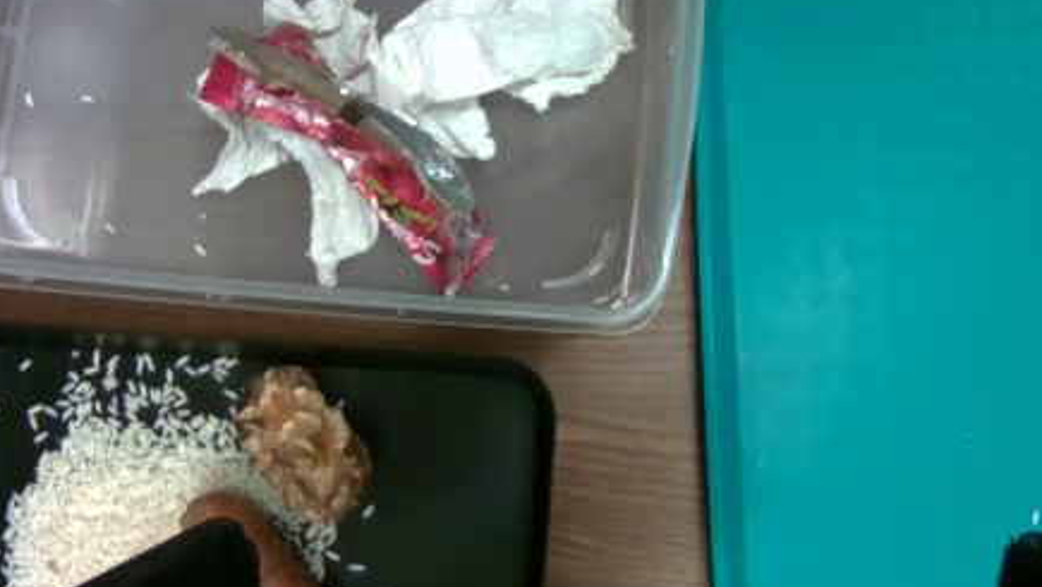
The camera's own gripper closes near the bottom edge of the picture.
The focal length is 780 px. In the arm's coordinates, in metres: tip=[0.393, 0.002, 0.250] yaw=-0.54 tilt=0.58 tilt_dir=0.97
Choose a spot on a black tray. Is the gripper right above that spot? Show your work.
Black tray: pixel (449, 415)
Where the gripper would land: (600, 434)
Error right in the picture ~ -0.067 m
Error up in the picture ~ 0.007 m
Picture right, in the arm's axes = (cos(yaw), sin(yaw)) = (cos(-0.54), sin(-0.54)) = (0.858, -0.514)
Picture up, in the arm's axes = (-sin(yaw), cos(yaw)) = (0.514, 0.858)
Move = error right * picture right + error up * picture up = -0.067 * (0.858, -0.514) + 0.007 * (0.514, 0.858) = (-0.054, 0.040) m
Goal = tip + move = (0.393, 0.002) + (-0.054, 0.040) = (0.339, 0.042) m
Distance to move = sqrt((-0.054)**2 + 0.040**2) = 0.067 m
Lined up (within 0.02 m)? 0.067 >= 0.02, so no
